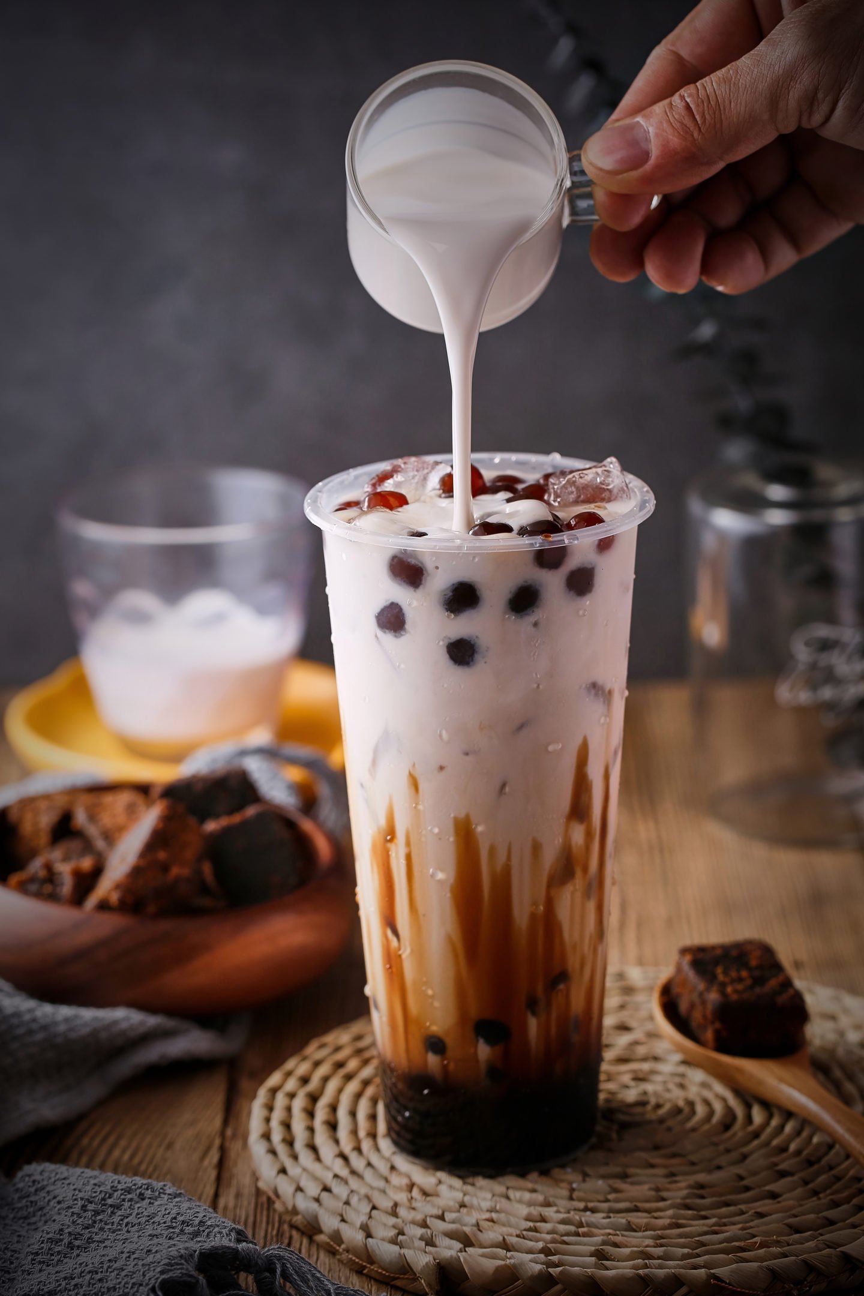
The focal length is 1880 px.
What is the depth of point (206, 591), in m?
0.738
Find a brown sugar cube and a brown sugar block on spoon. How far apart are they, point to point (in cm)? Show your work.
Brown sugar cube: pixel (156, 866), depth ~ 55.7 cm
Brown sugar block on spoon: pixel (738, 999), depth ~ 52.4 cm
Gap across the image ~ 17.1 cm
Depth gap = 55.7 - 52.4 = 3.3 cm
Straight-line distance = sqrt(gap across the image**2 + depth gap**2) = sqrt(17.1**2 + 3.3**2) = 17.4 cm
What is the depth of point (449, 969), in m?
0.489
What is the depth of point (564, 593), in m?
0.457
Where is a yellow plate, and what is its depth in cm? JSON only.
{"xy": [96, 750], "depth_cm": 76.4}
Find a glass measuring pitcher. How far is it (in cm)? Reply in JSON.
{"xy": [498, 119], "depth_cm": 48.0}
